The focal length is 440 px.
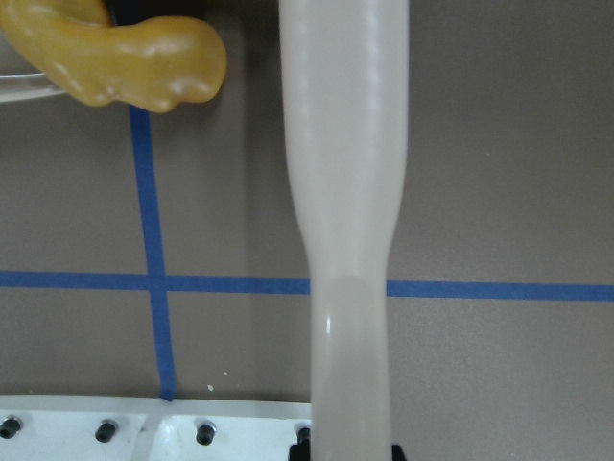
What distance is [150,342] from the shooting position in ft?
0.864

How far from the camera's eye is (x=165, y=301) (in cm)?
25.4

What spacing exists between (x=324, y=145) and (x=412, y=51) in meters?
0.109

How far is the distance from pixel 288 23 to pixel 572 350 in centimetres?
24.1

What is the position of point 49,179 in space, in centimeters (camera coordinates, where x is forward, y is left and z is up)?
(23.3, 13.6, 2.6)

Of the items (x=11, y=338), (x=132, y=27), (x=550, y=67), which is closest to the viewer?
(x=132, y=27)

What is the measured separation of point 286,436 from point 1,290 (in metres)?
0.187

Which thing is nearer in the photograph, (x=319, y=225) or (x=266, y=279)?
(x=319, y=225)

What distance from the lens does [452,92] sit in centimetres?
21.3

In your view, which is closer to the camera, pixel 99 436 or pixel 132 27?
pixel 132 27

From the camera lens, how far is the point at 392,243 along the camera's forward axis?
9.40 inches

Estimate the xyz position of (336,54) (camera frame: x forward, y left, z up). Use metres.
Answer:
(0.124, -0.008, 0.049)

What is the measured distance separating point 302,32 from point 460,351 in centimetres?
20.5

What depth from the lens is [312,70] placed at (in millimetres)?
127

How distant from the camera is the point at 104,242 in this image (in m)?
0.244

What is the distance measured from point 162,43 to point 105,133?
6.5 cm

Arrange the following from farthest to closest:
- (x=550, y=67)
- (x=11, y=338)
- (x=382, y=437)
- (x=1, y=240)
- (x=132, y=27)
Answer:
(x=11, y=338) > (x=1, y=240) > (x=550, y=67) > (x=132, y=27) > (x=382, y=437)

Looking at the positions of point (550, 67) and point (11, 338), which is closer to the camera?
point (550, 67)

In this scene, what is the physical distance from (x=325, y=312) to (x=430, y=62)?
0.459 ft

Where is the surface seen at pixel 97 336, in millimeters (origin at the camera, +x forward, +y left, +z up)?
(263, 125, -64)

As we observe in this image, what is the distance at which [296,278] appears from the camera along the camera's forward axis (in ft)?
0.811

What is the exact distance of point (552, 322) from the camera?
0.823ft

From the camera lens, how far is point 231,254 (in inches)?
9.59
